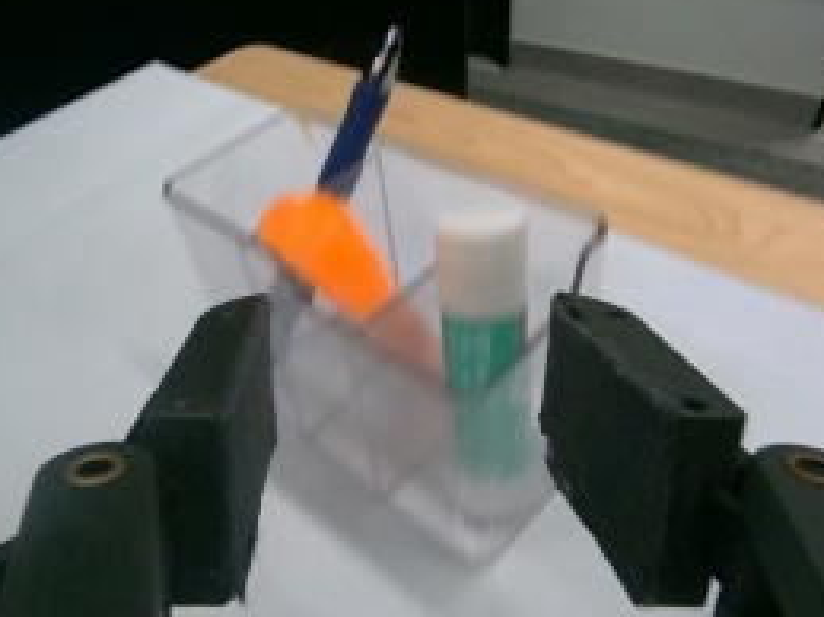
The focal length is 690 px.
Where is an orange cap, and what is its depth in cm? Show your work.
Pixel: (310, 230)
Endpoints: (278, 198), (384, 304)
Apparent size = √((384 − 278)² + (304 − 198)²) = 150 px
Physical size ≈ 4.4 cm
Depth = focal length × physical size ÷ apparent size = 690 × 4.4 ÷ 150 = 20.2 cm
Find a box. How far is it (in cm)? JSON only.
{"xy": [367, 402], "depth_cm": 20.0}
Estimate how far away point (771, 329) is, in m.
0.27
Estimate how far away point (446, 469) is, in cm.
18.7
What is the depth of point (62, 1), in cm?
89.2
